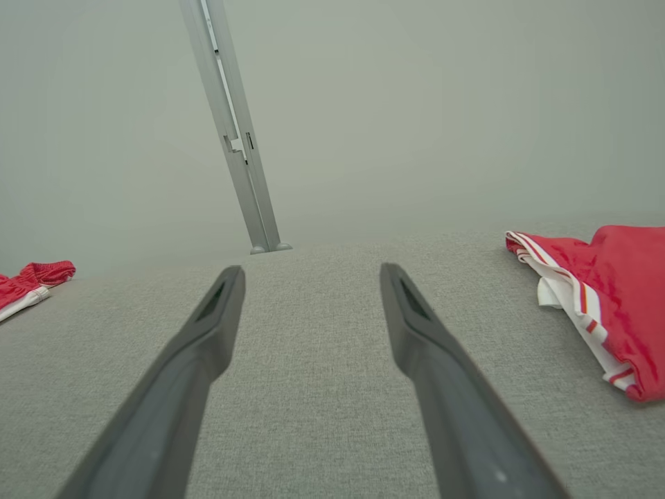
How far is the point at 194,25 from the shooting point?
2.003 ft

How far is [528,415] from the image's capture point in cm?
22.1

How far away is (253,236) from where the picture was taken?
81.3cm

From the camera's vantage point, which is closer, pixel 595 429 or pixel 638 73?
pixel 595 429

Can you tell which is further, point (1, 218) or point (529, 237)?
point (1, 218)

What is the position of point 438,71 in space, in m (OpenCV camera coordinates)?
(0.194, -0.327, 0.643)

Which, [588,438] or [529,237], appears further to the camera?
[529,237]

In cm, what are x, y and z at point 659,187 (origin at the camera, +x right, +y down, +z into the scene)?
(66.0, -12.5, 72.6)

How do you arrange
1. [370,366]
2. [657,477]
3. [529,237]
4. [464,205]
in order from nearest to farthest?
[657,477] → [370,366] → [529,237] → [464,205]

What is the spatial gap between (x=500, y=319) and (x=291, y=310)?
0.18m

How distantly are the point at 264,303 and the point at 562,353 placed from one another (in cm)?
25.8

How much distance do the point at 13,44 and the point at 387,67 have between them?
771mm

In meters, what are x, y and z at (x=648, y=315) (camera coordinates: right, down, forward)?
(0.211, 0.044, 0.242)

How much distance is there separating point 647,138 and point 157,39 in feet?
3.15

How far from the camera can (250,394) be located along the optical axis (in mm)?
256

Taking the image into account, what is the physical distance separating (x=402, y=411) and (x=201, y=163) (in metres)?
0.67

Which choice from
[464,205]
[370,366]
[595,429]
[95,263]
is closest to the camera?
[595,429]

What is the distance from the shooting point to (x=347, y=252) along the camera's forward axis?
44.8cm

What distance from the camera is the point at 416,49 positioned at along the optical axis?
2.055 ft

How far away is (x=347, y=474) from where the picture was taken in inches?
7.91

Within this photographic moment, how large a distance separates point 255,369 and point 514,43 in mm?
691

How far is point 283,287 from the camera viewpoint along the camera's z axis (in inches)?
15.18

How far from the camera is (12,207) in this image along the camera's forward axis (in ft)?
2.60
